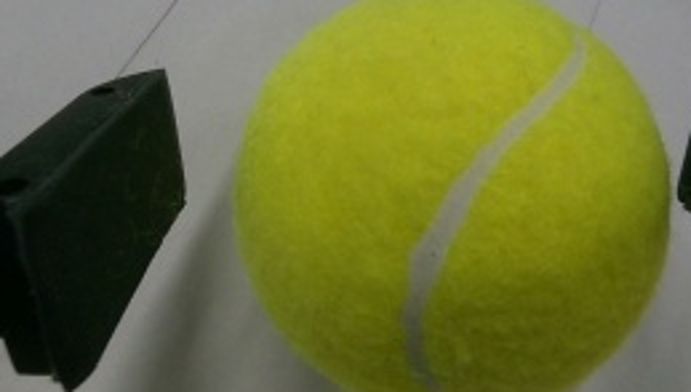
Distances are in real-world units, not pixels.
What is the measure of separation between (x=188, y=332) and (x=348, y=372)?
51 millimetres

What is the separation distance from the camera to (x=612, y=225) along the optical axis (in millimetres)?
66

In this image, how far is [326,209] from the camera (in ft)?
0.22

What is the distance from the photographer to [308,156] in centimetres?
7.0

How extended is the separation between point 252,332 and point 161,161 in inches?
1.70

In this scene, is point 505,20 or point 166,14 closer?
point 505,20

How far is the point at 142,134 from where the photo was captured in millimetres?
85

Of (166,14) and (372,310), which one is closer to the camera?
(372,310)

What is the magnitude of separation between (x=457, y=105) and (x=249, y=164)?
0.03 metres

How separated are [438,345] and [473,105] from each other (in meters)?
0.03

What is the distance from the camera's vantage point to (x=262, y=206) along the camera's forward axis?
2.98 inches

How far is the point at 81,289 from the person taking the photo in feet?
0.24

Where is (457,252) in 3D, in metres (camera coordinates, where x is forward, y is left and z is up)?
(0.064, -0.012, -0.006)

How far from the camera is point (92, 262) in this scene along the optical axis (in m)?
0.07

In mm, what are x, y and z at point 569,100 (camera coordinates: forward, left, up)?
(66, -27, 11)

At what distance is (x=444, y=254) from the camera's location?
0.06 meters

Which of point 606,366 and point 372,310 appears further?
point 606,366
